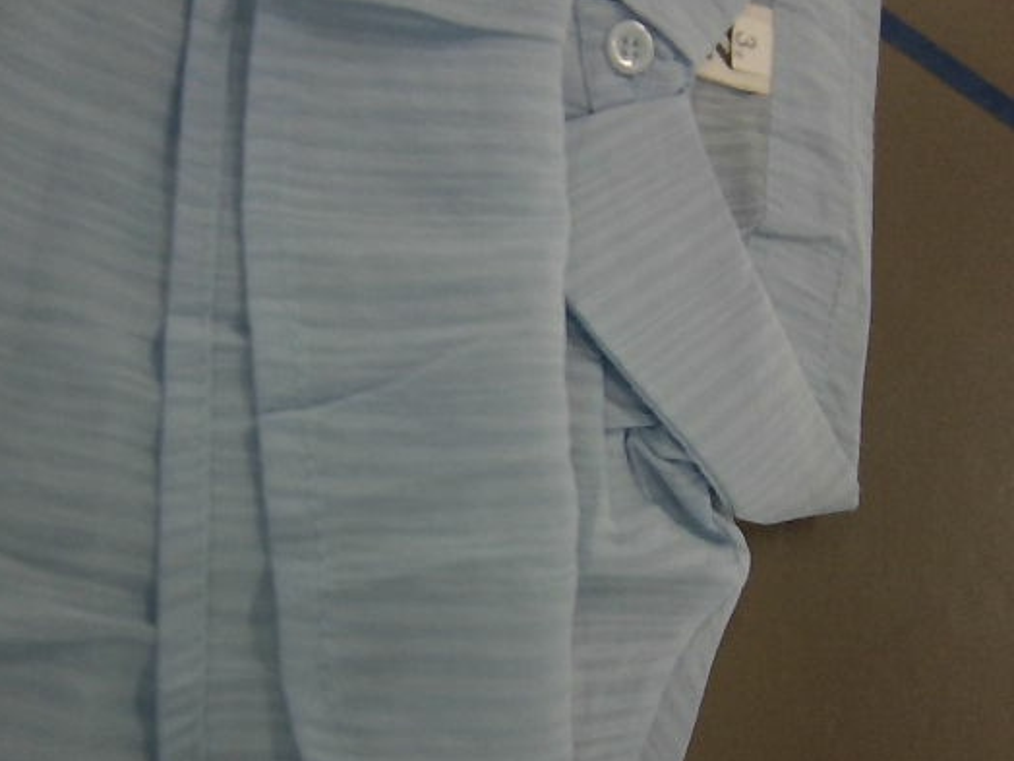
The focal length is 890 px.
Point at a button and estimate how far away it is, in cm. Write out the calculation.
Location: (629, 47)
Opposite edges: (629, 20), (629, 74)
Apparent size = 74 − 20 = 54 px
True size ≈ 1.3 cm
Depth = focal length × true size ÷ apparent size = 890 × 1.3 ÷ 54 = 21.4 cm
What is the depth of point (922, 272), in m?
0.248
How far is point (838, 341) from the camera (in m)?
0.229
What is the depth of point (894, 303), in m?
0.242
